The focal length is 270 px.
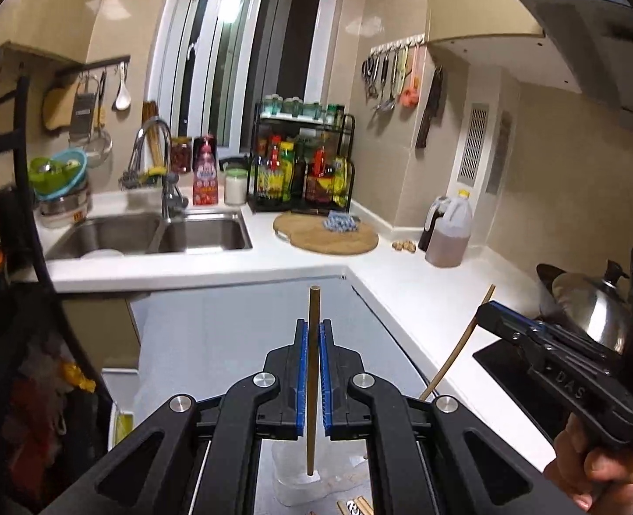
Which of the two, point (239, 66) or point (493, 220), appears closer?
point (493, 220)

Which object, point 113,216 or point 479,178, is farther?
point 113,216

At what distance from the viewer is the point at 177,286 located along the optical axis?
0.58 m

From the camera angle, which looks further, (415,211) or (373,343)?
(415,211)

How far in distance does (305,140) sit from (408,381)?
96.6 cm

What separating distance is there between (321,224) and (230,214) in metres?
0.35

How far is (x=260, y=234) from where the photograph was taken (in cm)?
82.2

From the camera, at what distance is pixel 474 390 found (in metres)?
0.37

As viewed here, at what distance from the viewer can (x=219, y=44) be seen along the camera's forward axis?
84.5 centimetres

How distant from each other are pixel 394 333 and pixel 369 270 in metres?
0.22

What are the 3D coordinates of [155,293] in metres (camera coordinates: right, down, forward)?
(-0.386, 0.085, 0.559)

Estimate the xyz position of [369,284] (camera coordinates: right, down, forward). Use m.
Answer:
(0.130, 0.065, 0.651)

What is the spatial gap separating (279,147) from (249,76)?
40.0 cm

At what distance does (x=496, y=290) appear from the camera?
27.50 inches

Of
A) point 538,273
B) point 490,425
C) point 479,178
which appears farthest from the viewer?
point 479,178

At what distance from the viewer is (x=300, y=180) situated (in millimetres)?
1079

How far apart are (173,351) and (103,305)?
302 mm

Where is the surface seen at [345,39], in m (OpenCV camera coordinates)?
(0.135, -0.985, 0.921)

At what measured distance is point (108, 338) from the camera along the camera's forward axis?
0.57 metres

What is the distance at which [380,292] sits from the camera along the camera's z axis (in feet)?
2.04

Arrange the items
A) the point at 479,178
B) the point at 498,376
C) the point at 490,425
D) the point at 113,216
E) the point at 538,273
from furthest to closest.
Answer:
1. the point at 113,216
2. the point at 479,178
3. the point at 538,273
4. the point at 498,376
5. the point at 490,425

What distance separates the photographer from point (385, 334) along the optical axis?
0.55 meters

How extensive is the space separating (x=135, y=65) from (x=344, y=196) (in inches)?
41.83
